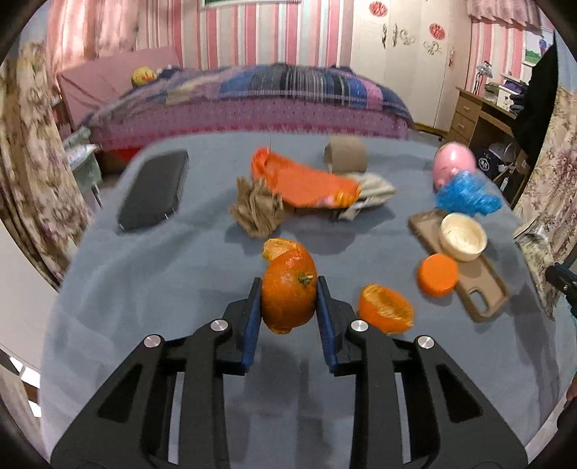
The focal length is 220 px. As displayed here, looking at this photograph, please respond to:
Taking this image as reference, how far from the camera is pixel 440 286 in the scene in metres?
0.155

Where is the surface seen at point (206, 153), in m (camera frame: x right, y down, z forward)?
(-0.130, -0.121, 0.324)

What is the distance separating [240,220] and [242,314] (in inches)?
5.25

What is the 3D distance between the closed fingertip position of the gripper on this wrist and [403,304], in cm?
8.4

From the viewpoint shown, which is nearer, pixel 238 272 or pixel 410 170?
pixel 238 272

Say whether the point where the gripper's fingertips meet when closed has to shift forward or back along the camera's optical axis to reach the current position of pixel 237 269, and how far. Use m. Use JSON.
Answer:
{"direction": "forward", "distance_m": 0.054}

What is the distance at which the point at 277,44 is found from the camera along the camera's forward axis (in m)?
2.113

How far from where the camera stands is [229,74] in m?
1.197

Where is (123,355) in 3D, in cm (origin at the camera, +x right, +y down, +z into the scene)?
(-12.7, 9.7, 11.6)

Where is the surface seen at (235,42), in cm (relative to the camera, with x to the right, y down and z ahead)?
(-68.9, -242.3, 206.9)

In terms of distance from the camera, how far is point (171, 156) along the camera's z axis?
297 mm

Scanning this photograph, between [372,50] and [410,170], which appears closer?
[410,170]

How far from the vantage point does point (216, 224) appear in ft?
0.724

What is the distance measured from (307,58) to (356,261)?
3038 millimetres

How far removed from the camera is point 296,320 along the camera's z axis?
0.340 feet

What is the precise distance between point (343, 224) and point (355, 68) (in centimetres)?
243.7

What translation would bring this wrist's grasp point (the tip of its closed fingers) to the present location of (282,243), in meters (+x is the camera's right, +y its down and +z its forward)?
(-0.003, -0.027, 0.000)

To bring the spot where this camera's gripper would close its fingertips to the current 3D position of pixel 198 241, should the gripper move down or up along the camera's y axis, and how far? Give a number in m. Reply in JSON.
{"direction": "up", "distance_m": 0.024}

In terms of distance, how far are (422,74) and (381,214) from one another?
2713mm

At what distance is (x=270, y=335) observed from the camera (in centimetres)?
14.5

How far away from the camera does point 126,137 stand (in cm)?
104.5

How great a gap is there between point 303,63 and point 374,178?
2929 millimetres

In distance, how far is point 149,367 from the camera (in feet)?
0.158

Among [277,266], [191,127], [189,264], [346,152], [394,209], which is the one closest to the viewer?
[277,266]

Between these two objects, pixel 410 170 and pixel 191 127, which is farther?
pixel 191 127

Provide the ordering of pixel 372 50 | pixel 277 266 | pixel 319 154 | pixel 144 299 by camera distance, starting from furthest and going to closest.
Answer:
pixel 372 50
pixel 319 154
pixel 144 299
pixel 277 266

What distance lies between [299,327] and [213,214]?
0.474 feet
